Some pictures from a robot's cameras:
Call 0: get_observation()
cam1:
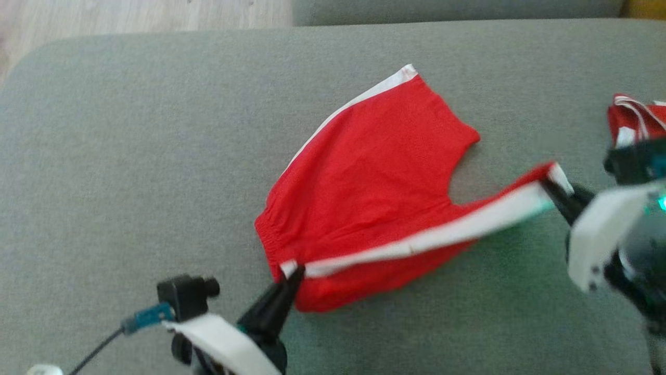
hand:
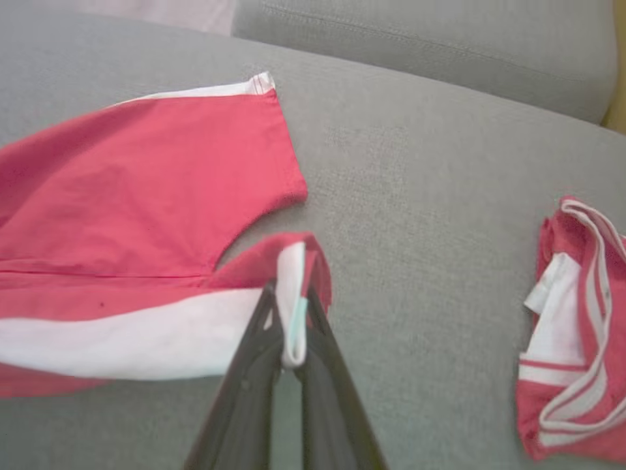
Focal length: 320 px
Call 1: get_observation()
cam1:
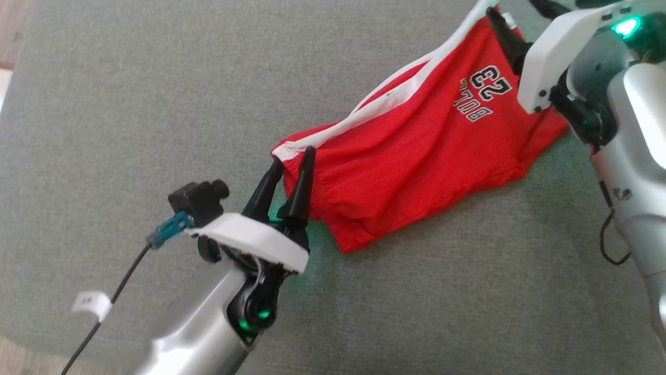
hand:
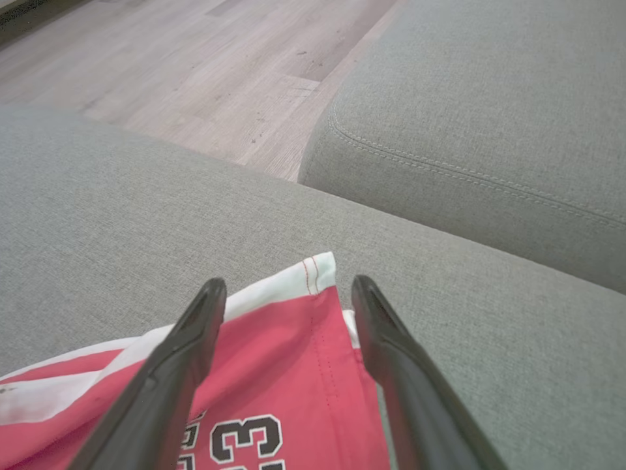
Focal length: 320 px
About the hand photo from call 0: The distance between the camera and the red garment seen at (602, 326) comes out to 20 cm.
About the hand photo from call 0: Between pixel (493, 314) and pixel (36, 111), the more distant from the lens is pixel (36, 111).
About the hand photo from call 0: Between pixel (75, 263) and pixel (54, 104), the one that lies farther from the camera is pixel (54, 104).
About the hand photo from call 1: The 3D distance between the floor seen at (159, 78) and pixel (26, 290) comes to 118 cm.
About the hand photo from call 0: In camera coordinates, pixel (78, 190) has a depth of 23 cm.
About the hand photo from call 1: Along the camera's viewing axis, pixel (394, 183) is 35 cm out.
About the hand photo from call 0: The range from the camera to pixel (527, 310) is 24 cm.
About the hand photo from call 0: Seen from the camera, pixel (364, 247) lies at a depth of 25 cm.
